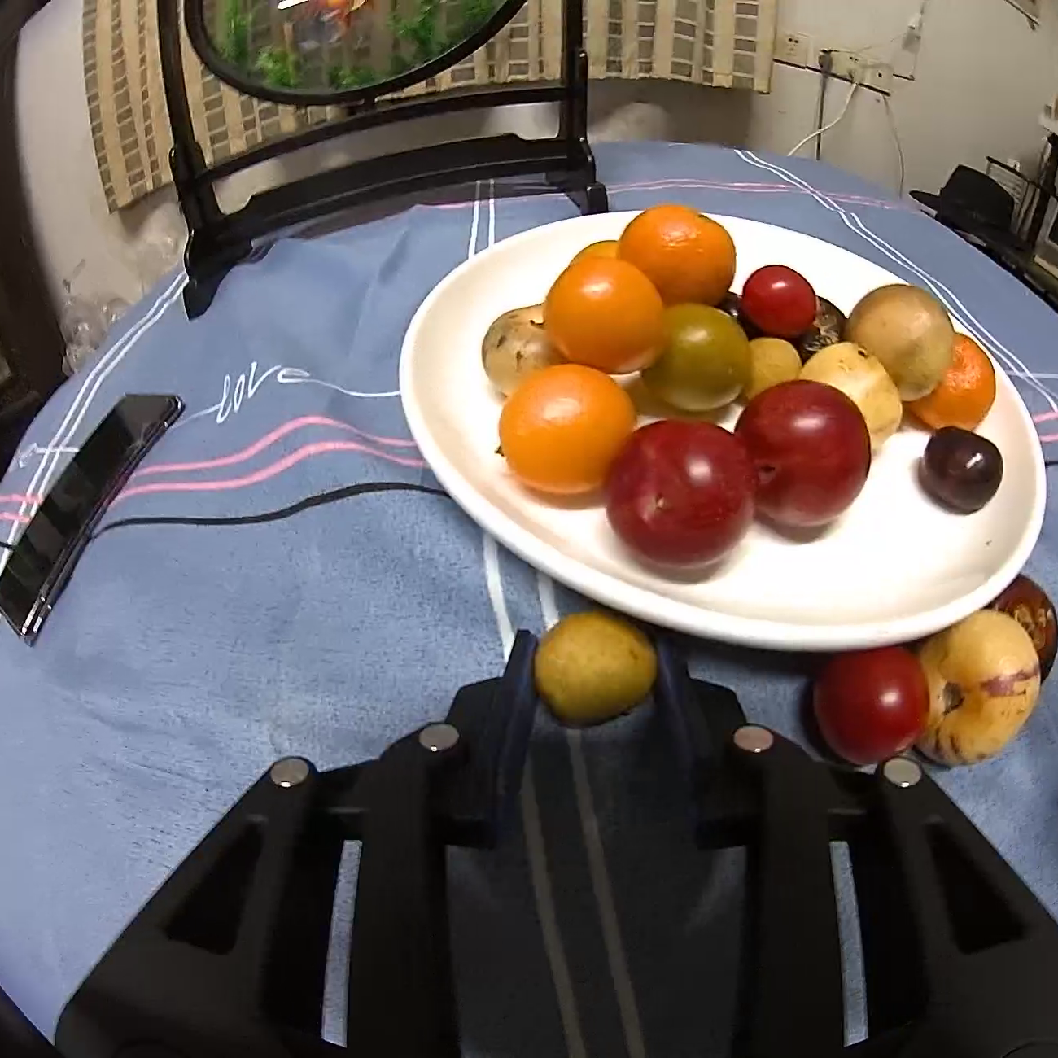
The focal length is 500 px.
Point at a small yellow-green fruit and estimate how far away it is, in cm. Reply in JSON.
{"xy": [594, 668], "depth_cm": 10.6}
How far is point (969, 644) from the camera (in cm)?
9.2
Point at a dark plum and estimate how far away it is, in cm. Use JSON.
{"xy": [962, 470], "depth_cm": 13.5}
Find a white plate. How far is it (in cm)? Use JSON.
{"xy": [879, 587], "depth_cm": 13.0}
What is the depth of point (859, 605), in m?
0.122
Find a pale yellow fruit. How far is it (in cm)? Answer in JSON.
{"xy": [981, 688], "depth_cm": 8.6}
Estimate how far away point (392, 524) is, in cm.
14.0
